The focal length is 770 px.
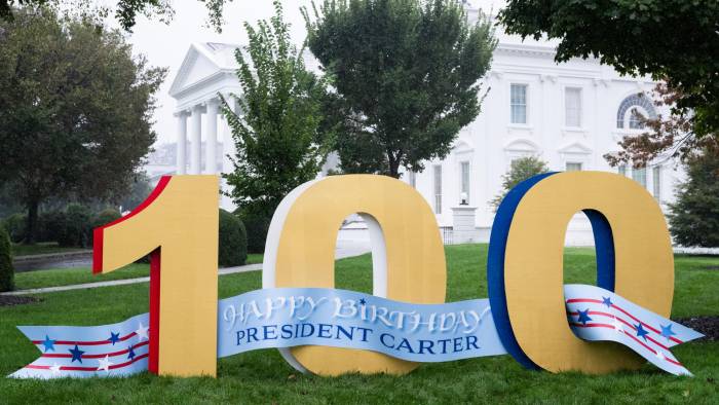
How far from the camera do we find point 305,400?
6.30 m

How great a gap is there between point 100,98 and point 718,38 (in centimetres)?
2984

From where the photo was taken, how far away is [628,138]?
24609 millimetres

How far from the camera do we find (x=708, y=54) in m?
8.65

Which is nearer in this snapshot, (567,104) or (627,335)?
(627,335)

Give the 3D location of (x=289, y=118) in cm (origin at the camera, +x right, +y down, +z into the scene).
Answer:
(-166, -198, 1816)

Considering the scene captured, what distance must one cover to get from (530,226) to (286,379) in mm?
2782

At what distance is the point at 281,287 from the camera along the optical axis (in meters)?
7.13

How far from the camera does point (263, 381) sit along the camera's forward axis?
7.16 m

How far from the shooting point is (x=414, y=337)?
7.34 m

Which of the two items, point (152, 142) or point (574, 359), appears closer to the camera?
point (574, 359)

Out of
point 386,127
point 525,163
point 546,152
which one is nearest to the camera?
point 386,127

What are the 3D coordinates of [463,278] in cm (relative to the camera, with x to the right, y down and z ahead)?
(227, 165, 1673)

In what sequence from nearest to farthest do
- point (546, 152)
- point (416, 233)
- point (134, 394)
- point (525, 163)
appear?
point (134, 394)
point (416, 233)
point (525, 163)
point (546, 152)

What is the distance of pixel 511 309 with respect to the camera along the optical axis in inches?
293

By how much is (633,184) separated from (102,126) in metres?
31.2

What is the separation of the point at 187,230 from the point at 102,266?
0.82 metres

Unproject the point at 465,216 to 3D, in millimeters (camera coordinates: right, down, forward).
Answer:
(4705, 614, 33969)

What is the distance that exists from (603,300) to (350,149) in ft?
69.8

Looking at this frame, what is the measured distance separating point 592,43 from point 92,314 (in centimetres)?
833

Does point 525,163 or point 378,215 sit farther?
point 525,163

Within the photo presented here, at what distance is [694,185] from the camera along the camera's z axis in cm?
2892

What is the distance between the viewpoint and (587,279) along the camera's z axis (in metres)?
17.1
